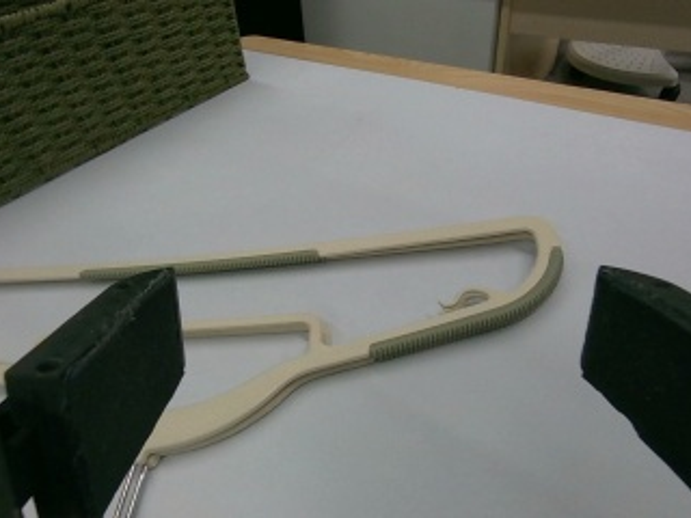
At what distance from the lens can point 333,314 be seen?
250 mm

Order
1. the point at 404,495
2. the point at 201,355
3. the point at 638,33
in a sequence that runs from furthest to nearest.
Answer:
the point at 638,33
the point at 201,355
the point at 404,495

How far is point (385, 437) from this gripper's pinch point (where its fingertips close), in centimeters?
10.9

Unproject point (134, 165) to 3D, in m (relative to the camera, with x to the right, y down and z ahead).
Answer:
(-0.179, -0.080, 0.396)

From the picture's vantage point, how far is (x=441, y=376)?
8.48 inches

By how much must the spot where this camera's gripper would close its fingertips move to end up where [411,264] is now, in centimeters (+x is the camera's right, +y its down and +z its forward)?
(3.1, -0.3, 16.1)

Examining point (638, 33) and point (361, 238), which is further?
point (638, 33)

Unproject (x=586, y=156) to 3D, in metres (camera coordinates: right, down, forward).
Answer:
(0.173, -0.074, 0.338)

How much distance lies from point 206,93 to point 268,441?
0.390 m

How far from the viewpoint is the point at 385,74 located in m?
0.532

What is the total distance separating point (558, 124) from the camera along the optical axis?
1.236 ft

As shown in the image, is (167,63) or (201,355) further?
(167,63)

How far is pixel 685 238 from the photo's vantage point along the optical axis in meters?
0.267

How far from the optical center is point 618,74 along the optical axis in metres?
1.595

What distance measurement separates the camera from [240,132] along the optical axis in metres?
0.421

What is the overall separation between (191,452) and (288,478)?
4.5cm

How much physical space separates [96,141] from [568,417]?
0.411m

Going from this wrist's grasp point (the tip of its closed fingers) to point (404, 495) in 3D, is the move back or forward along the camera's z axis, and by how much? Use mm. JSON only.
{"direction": "forward", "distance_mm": 66}

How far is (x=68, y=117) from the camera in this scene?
1.251 feet

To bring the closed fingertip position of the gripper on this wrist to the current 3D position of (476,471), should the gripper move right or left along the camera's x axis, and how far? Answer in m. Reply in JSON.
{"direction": "right", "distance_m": 0.043}

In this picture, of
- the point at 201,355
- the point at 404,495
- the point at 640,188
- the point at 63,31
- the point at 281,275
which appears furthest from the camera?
the point at 63,31

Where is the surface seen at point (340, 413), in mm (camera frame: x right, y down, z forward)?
(-2, 68, 207)

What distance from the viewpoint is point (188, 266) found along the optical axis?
28.4 cm

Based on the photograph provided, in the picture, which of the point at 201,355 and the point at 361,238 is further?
the point at 361,238

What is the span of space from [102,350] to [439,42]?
1626mm

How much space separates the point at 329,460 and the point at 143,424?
126 millimetres

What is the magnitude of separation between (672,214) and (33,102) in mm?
454
